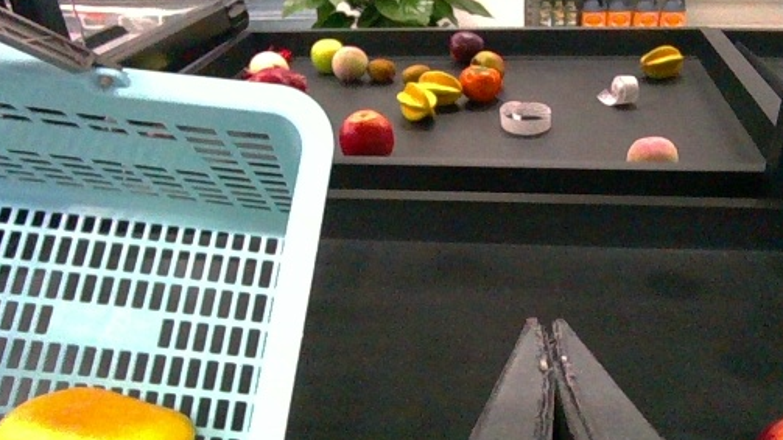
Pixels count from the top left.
What lateral and vertical jog brings the TCP onto the line toward the mango?
=> 26.2 centimetres to the left, then 26.8 centimetres down
Check the distance from my fingertips to the basket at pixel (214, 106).
=> 29.6 centimetres
Compute the depth of the mango in camera coordinates.
=> 40.0 centimetres
